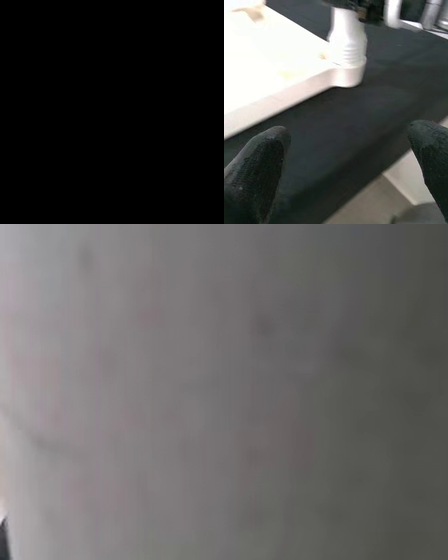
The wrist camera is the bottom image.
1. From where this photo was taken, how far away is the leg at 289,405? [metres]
0.05 m
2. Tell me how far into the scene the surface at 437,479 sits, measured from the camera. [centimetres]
5 cm
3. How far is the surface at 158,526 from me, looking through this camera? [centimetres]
5 cm
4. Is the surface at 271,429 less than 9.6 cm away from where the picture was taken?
yes
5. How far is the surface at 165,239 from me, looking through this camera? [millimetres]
46 mm
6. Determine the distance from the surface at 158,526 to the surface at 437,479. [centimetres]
2 cm
